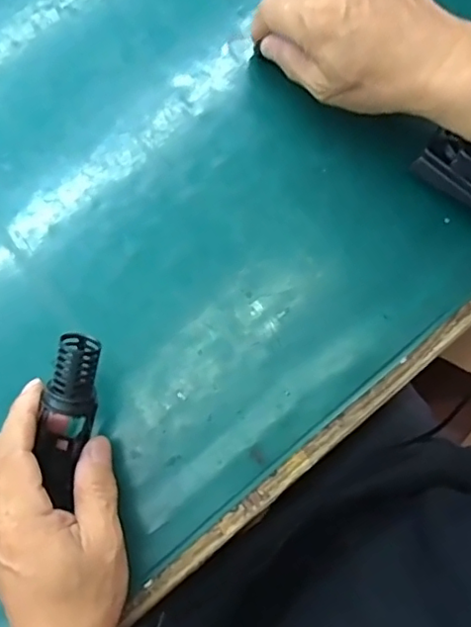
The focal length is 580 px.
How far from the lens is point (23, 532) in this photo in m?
0.28

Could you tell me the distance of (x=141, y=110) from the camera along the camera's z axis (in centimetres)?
42.0

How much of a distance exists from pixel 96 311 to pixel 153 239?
0.06 meters

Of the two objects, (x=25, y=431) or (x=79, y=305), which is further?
(x=79, y=305)

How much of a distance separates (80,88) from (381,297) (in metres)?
0.26

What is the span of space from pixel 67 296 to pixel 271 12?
22.5 cm

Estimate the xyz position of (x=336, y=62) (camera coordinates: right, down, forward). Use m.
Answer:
(0.060, -0.151, 0.362)

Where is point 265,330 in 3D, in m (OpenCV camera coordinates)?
(0.019, 0.012, 0.389)

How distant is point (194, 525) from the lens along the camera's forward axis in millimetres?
361

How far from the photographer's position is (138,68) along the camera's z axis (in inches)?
16.69

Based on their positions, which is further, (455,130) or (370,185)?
(370,185)

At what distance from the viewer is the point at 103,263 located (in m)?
0.39

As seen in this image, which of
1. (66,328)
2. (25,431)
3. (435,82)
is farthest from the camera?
(66,328)

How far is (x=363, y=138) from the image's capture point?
41.8cm

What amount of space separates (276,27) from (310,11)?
2.7 cm

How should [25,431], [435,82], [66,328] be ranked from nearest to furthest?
[25,431], [435,82], [66,328]

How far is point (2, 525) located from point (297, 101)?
343 millimetres

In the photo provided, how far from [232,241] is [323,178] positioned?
3.09 inches

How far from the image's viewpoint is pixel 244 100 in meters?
0.43

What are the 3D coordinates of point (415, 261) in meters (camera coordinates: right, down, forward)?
(0.120, -0.035, 0.404)

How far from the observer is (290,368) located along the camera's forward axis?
384 millimetres

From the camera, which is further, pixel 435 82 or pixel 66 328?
pixel 66 328

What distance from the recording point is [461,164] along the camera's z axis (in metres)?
0.38
